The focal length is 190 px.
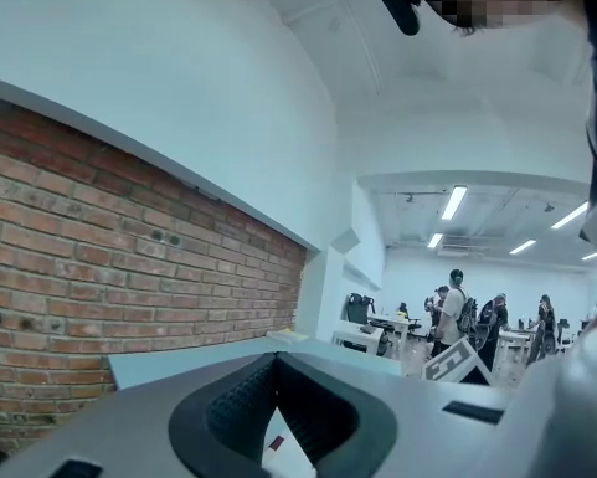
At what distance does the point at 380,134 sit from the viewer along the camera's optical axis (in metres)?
1.65

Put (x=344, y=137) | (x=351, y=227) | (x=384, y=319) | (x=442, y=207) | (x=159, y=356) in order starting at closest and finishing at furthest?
(x=159, y=356) < (x=351, y=227) < (x=344, y=137) < (x=384, y=319) < (x=442, y=207)

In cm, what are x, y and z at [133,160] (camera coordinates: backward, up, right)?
(-47.8, 28.8, -54.7)

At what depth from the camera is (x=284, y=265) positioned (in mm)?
1278

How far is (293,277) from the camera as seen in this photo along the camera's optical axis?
137.9 centimetres

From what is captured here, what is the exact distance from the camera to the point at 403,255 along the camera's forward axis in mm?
5325

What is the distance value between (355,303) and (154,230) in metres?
2.76

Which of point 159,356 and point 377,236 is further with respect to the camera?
point 377,236

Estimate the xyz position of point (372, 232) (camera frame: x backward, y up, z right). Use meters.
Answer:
(-3.606, 0.135, 1.448)

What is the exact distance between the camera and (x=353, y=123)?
1.81 metres

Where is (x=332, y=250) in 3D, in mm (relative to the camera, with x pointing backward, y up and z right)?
(-1523, -88, 273)

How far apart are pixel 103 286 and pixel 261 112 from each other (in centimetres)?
100.9

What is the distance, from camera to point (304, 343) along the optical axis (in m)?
1.08

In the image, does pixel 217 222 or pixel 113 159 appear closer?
pixel 113 159

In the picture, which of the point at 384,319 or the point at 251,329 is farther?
the point at 384,319

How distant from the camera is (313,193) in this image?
4.362 ft

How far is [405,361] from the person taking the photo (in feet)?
10.26

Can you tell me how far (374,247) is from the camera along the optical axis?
3745 millimetres

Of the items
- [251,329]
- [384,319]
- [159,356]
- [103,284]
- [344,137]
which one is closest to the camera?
[103,284]

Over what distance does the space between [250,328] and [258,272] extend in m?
0.33

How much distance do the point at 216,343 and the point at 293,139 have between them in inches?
48.61

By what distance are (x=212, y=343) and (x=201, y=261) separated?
15.86 inches

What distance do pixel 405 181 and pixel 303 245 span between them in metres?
1.11
